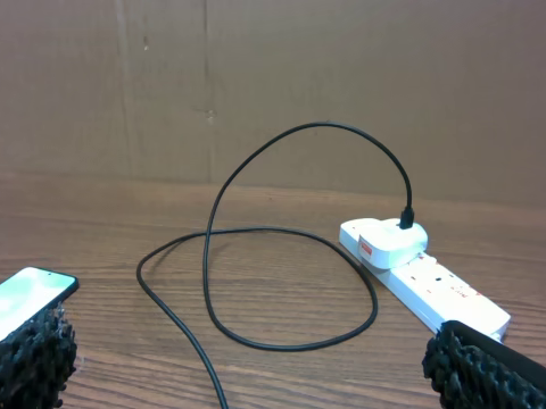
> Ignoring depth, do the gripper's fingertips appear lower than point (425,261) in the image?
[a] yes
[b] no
a
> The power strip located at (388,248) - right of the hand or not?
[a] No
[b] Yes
b
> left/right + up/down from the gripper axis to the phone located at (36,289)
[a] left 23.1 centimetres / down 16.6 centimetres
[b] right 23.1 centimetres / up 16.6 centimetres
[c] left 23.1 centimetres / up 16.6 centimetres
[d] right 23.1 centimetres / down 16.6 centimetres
a
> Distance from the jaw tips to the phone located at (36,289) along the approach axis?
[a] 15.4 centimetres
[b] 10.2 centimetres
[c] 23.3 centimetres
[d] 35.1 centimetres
c
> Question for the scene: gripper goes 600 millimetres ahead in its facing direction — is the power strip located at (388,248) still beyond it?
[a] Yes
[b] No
b
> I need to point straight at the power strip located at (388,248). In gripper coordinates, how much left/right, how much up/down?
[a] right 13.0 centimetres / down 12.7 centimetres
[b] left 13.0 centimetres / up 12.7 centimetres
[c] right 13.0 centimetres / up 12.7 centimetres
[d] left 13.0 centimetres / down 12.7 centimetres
a
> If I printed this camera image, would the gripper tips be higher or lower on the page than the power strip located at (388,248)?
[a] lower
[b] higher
a
